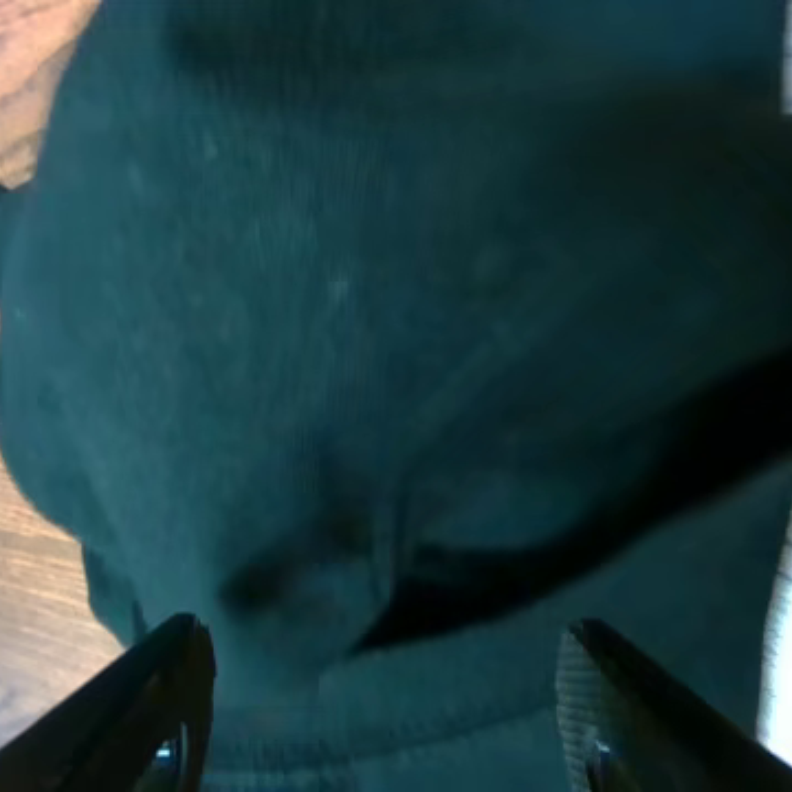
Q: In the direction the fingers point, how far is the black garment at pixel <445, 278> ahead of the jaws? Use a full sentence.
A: To be level with the black garment at pixel <445, 278>, the gripper must still advance 100 millimeters.
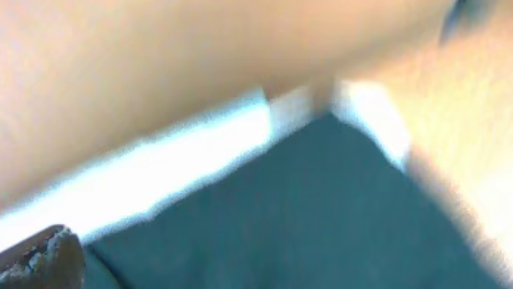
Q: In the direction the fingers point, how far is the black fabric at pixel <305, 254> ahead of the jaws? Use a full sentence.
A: To be level with the black fabric at pixel <305, 254>, the gripper must still advance 176 millimeters.
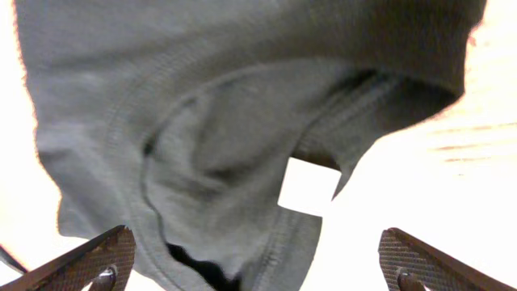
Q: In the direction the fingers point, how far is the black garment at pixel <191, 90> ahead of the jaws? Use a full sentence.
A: To be level with the black garment at pixel <191, 90>, the gripper must still advance 90 millimeters.
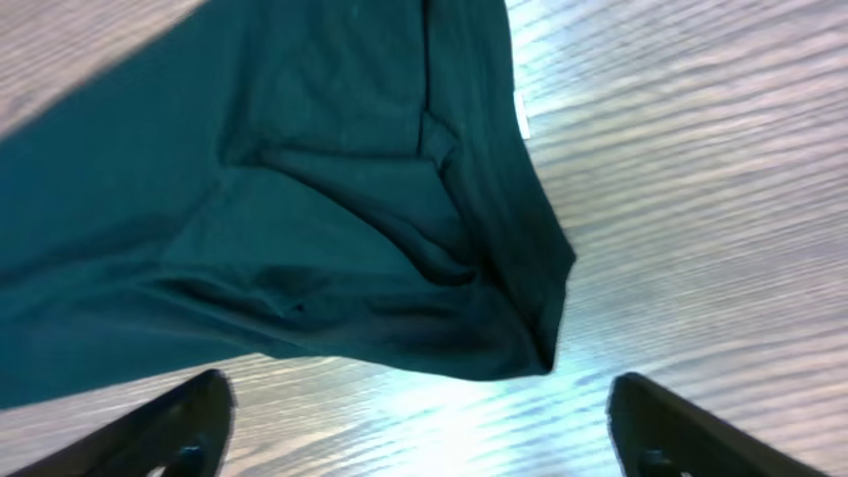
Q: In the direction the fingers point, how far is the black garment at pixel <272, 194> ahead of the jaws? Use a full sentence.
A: To be level with the black garment at pixel <272, 194>, the gripper must still advance 176 millimeters.
